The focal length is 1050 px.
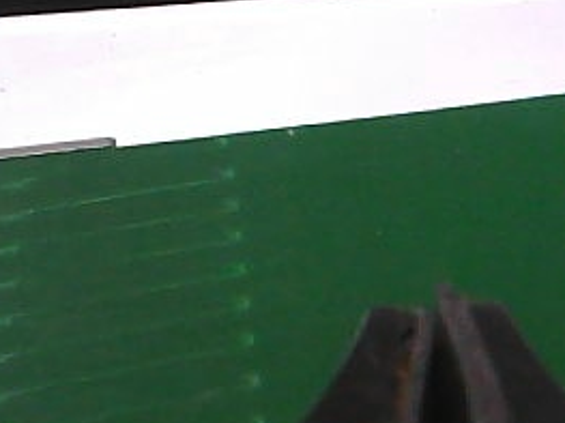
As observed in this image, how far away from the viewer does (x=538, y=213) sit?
1.192ft

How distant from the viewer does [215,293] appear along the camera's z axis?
35.1 cm

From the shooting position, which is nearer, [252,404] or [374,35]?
[252,404]

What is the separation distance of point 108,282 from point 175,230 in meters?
0.029

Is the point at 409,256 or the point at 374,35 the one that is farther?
the point at 374,35

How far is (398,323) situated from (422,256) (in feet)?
0.806

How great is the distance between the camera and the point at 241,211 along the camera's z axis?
375mm

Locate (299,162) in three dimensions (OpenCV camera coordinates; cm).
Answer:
(0.6, -1.8, 38.9)

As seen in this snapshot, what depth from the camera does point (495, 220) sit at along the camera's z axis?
0.363 m

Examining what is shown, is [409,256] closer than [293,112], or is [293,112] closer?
[409,256]

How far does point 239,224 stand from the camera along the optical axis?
37.1 centimetres

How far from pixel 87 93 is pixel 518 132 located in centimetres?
23.0

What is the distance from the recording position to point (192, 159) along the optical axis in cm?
39.3

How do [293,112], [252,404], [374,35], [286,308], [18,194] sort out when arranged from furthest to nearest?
[374,35] > [293,112] > [18,194] > [286,308] > [252,404]

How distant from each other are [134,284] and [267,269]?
0.043m

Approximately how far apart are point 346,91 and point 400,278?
18.8 cm

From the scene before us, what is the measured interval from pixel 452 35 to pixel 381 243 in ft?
0.716

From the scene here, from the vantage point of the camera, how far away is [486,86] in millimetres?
514

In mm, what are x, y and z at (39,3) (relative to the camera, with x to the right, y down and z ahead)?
(-128, -111, 579)

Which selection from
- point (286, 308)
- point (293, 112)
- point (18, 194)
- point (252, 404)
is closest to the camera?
point (252, 404)

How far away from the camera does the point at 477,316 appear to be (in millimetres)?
111

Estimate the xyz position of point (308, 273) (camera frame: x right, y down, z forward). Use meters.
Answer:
(0.009, 0.021, 0.354)

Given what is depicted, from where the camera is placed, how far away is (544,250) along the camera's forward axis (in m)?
0.352
